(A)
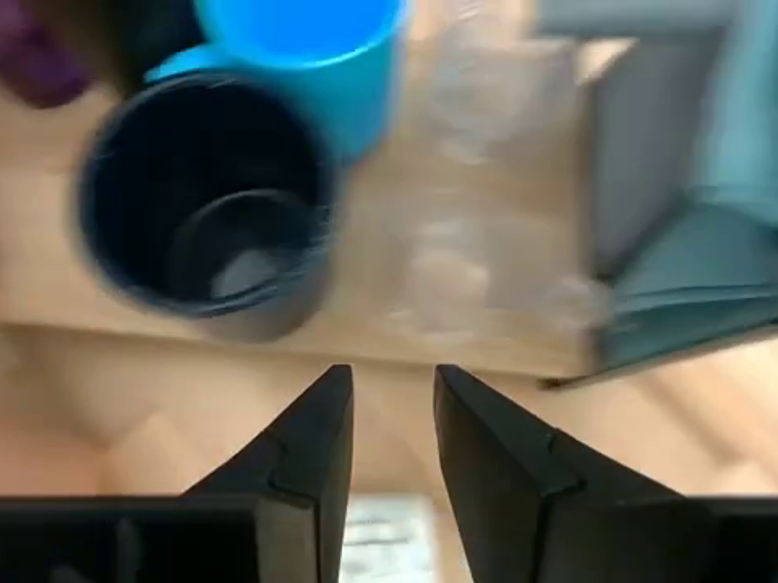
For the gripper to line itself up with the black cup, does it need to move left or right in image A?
Left
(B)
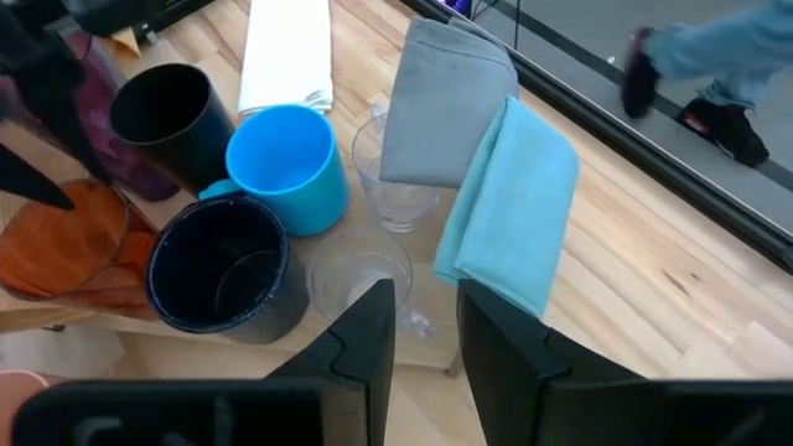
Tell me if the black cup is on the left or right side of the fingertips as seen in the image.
Left
